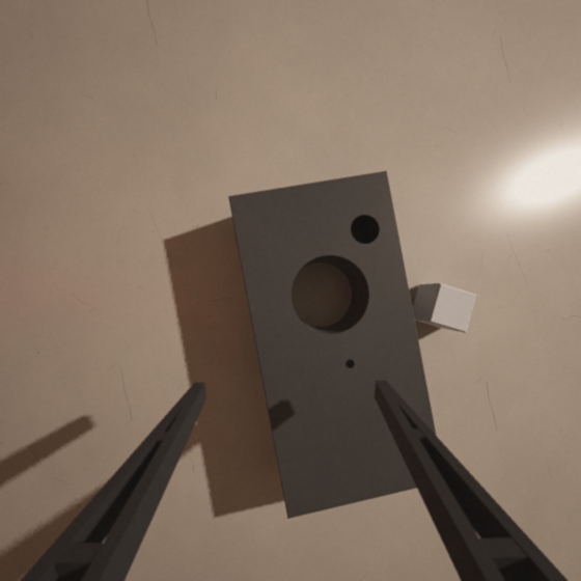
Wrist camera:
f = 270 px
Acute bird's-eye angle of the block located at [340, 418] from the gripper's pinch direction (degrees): 80
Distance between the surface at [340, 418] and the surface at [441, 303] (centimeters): 8
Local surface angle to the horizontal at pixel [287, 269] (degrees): 0
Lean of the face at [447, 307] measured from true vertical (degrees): 90
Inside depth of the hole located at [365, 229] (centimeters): 2
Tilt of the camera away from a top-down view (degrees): 4
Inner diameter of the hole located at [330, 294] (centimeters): 4
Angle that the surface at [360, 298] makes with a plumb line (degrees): 0
